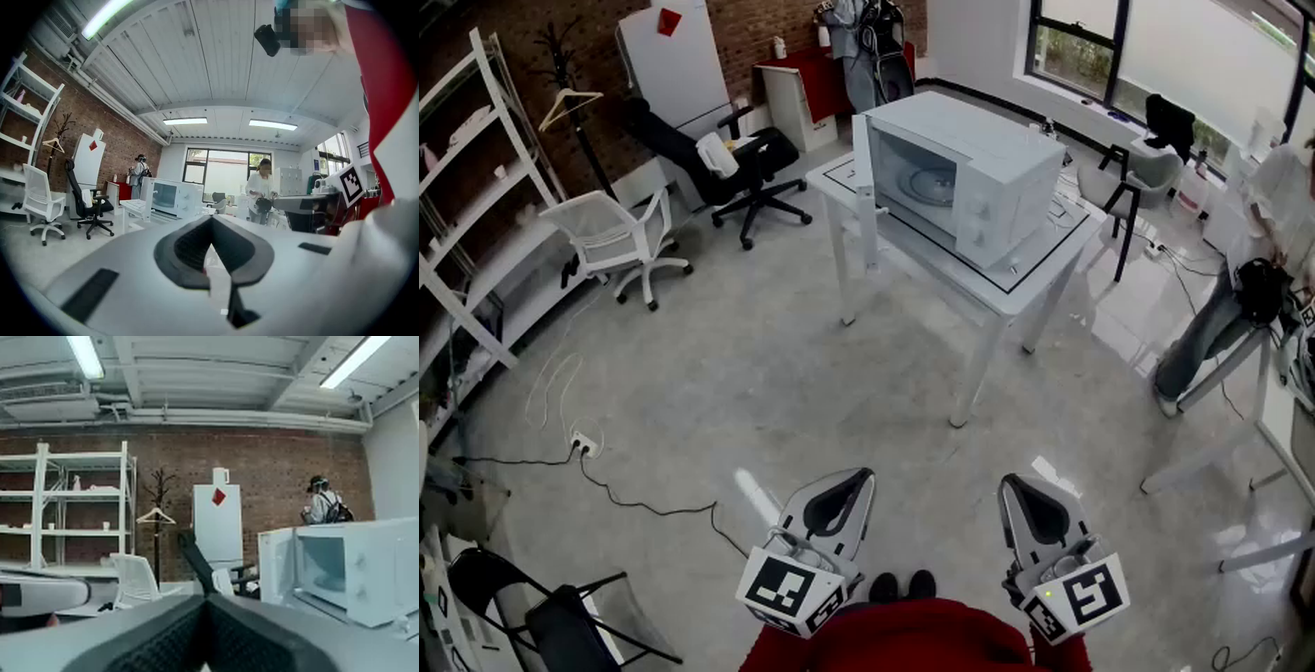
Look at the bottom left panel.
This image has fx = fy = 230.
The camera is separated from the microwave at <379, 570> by 46.2 centimetres.
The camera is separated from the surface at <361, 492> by 344.3 centimetres.
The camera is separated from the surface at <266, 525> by 318.1 centimetres.
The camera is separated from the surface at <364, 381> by 263.8 centimetres.
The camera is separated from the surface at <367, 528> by 48.5 centimetres.
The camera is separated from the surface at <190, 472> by 313.3 centimetres.
